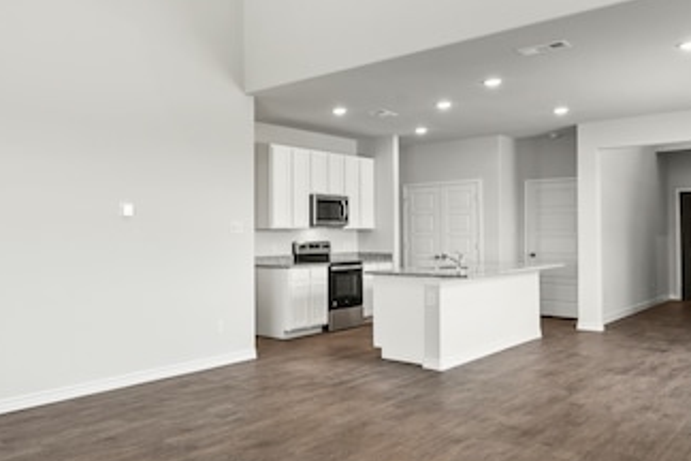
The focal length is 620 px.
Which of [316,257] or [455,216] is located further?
[455,216]

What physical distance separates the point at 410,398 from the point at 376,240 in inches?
185

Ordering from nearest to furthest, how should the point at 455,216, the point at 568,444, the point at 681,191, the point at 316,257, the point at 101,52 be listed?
the point at 568,444 < the point at 101,52 < the point at 316,257 < the point at 455,216 < the point at 681,191

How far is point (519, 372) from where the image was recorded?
5.86 meters

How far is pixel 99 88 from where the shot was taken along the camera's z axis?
4.75 meters

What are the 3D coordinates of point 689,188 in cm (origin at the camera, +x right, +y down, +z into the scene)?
(582, -73, 1186)

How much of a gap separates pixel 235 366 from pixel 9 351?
2.22 metres

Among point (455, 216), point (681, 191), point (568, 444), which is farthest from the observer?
point (681, 191)

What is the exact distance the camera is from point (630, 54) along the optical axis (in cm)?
524

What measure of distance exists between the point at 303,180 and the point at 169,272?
296cm

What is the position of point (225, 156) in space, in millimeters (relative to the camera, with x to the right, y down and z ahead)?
(-1195, -717, 5891)

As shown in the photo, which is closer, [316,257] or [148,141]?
[148,141]

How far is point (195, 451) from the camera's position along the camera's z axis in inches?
140

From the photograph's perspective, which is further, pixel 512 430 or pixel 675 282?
pixel 675 282

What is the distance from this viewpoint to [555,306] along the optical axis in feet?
32.9

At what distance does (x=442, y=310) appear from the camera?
584 cm

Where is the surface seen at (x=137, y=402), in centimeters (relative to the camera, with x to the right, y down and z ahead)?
(-159, 130, 450)

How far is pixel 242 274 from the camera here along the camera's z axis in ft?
20.0

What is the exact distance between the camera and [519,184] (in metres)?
10.2

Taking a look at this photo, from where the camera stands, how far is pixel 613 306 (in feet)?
30.3

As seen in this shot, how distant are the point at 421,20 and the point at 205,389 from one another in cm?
335

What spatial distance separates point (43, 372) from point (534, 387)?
3.88 meters

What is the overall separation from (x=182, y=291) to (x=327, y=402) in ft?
5.65
